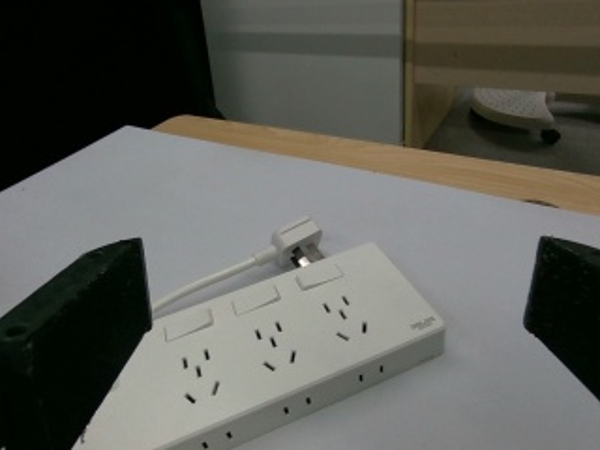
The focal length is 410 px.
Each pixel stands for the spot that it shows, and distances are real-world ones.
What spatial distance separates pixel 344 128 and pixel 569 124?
95.2 centimetres

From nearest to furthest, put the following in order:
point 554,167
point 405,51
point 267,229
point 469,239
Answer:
point 469,239 → point 267,229 → point 405,51 → point 554,167

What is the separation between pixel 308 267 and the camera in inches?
10.98

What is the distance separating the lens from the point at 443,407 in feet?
0.701

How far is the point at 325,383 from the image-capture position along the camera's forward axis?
0.212 metres

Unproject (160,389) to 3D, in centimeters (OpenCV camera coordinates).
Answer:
(-7.5, 8.8, 21.8)

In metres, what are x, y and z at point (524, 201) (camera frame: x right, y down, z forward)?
(0.209, -0.022, 0.378)

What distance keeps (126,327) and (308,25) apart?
62.17 inches

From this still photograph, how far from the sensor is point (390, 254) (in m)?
0.315

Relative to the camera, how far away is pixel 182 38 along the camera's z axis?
140.7 centimetres

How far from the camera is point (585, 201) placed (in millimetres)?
365

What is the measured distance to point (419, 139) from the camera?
1.625 metres

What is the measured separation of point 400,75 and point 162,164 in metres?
1.161

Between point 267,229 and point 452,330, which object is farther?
point 267,229

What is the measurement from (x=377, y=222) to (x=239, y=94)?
5.166ft

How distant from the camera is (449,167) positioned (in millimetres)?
440

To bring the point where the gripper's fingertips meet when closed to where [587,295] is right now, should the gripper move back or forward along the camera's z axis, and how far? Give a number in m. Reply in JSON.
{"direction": "back", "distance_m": 0.035}

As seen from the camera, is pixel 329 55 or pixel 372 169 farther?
pixel 329 55

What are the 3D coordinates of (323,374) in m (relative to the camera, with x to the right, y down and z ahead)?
(0.012, 0.078, 0.213)

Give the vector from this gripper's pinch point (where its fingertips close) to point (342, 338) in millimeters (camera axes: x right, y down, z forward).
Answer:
(15, 57, 117)

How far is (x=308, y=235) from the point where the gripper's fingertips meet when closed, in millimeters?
185

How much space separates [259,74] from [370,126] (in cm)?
50.9

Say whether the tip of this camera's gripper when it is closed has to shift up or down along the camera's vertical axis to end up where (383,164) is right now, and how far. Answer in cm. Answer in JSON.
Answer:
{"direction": "up", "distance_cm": 7.6}

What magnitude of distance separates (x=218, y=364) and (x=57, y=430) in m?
0.168

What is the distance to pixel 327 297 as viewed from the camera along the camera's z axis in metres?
0.255

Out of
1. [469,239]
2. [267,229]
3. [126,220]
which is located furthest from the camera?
[126,220]
